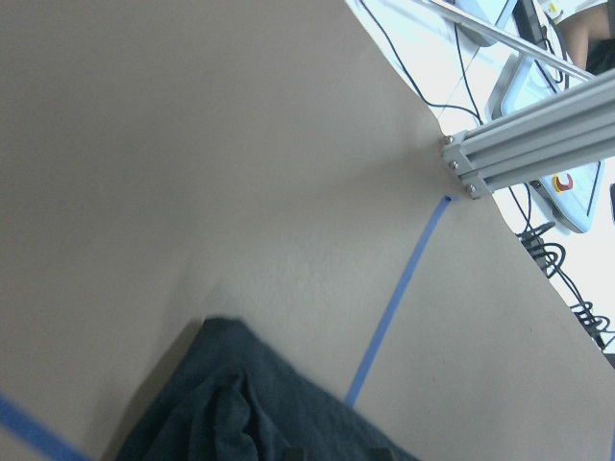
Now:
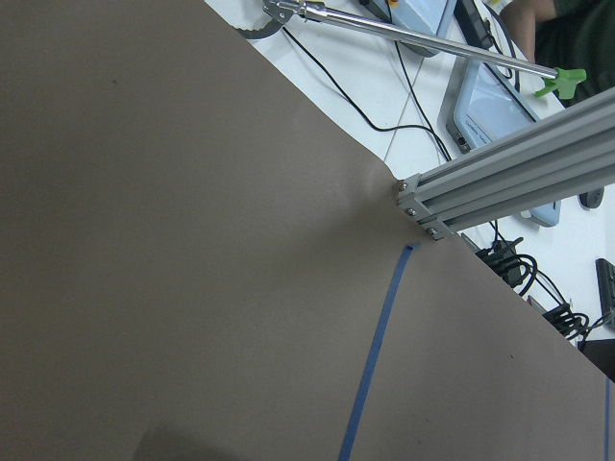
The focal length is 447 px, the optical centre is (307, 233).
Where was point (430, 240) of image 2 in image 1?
[468, 198]
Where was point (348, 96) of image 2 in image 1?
[404, 66]
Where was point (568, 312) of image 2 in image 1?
[587, 315]
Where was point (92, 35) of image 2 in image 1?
out of view
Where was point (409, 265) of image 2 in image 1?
[446, 215]
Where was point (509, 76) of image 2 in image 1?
[559, 80]
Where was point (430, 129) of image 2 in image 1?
[476, 114]
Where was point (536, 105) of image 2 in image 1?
hidden
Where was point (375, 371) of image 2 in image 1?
[401, 300]
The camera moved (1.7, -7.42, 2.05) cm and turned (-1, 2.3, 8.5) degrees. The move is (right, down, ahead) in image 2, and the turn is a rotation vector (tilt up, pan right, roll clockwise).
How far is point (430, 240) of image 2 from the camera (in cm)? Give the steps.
Match in image 1: (468, 198)
Lens distortion: small
Corrected for the turn = (468, 198) rotated by (1, -2.3, -8.5) degrees = (441, 169)
Parallax in y = 169 − 240 = -71 px
Pixels from centre = 169 − 233 = -64 px
Depth = (focal length × move down − pixels from centre × move ahead) / parallax = (447 × (-7.42) − (-64) × 2.05) / (-71) = (-3316.74 − (-131.2)) / (-71) = -3185.54 / (-71) = 44.9 cm
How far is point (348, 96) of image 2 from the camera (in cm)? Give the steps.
Match in image 1: (404, 66)
Lens distortion: small
Corrected for the turn = (404, 66) rotated by (1, -2.3, -8.5) degrees = (360, 47)
Parallax in y = 47 − 96 = -49 px
Pixels from centre = 47 − 233 = -186 px
Depth = (focal length × move down − pixels from centre × move ahead) / parallax = (447 × (-7.42) − (-186) × 2.05) / (-49) = (-3316.74 − (-381.3)) / (-49) = -2935.44 / (-49) = 59.9 cm
